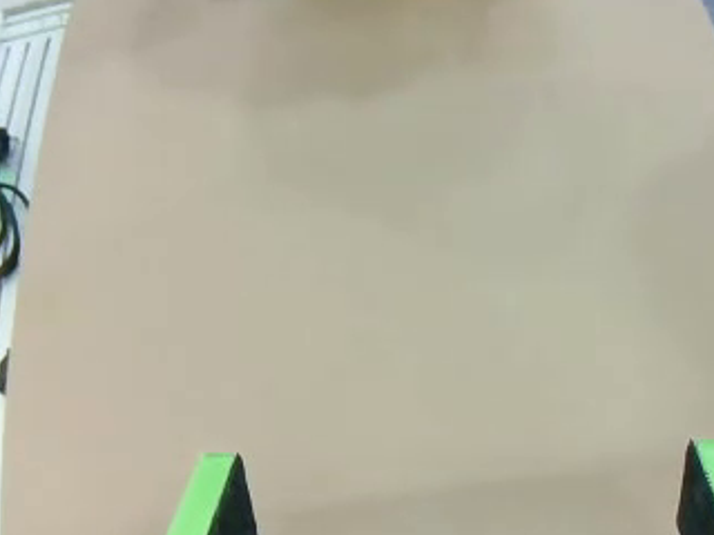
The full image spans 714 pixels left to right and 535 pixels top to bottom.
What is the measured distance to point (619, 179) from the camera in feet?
1.894

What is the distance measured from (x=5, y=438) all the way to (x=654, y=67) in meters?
0.584

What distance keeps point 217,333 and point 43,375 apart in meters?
0.140

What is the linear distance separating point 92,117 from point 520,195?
14.92 inches

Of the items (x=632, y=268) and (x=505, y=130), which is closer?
(x=632, y=268)

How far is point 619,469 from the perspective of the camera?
0.477 meters

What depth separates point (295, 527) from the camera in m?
0.495

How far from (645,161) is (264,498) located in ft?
1.199

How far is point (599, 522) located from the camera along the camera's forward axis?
1.522ft

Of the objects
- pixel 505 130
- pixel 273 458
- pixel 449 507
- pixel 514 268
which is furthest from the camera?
pixel 505 130

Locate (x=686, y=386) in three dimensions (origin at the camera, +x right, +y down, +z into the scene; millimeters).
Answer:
(212, 79, 494)

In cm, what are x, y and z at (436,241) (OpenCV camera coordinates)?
(5.6, -1.8, 57.6)

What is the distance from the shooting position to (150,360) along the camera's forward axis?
567 mm

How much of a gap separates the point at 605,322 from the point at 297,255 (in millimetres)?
222

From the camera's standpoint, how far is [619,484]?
47.3 cm

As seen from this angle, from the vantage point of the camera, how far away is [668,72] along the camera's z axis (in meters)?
0.618

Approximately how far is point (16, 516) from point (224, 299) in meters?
0.219

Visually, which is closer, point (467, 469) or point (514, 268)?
point (467, 469)

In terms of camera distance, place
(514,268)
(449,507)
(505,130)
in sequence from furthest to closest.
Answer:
(505,130) > (514,268) > (449,507)

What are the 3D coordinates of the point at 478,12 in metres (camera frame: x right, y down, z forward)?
(0.103, -0.222, 0.679)

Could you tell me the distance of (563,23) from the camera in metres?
0.659

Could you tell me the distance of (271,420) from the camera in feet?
1.745
